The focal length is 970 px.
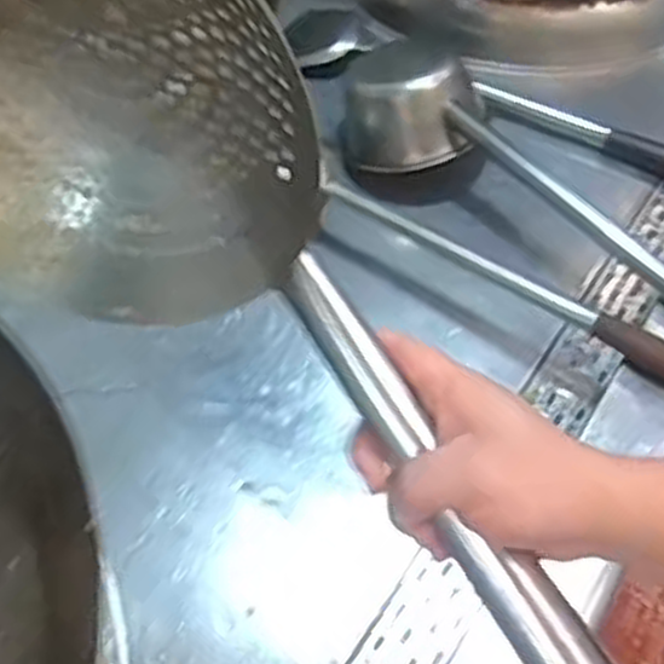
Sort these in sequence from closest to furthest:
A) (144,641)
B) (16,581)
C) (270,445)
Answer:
(16,581)
(144,641)
(270,445)

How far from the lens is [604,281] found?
3.051 feet

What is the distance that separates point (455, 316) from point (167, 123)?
442 millimetres

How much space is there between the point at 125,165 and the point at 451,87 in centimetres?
48.0

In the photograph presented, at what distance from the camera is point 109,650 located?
0.745 m

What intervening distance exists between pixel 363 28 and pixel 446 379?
741 millimetres

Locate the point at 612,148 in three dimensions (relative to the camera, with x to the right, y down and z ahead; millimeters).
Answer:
(296, -194, 986)

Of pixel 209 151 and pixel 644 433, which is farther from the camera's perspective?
pixel 644 433

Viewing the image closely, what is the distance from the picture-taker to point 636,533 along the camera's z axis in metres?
0.413

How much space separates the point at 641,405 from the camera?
0.777 meters

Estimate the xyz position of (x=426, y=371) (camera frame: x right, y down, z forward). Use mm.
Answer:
(45, 17, 456)

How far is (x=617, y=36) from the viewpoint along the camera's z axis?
41.54 inches

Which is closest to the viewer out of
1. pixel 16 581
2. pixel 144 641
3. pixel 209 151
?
pixel 209 151

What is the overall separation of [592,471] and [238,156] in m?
0.230

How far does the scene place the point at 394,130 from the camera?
93.8 cm

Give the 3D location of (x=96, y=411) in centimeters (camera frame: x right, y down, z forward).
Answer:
(-19.4, 6.3, 83.2)

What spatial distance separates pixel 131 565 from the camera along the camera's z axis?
772 mm

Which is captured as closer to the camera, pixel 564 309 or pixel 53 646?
pixel 53 646

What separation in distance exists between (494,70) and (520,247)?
22.5cm

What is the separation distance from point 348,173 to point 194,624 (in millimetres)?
447

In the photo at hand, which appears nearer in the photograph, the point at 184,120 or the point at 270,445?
the point at 184,120

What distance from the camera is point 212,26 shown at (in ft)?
1.484

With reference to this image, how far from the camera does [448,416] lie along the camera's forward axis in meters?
0.445
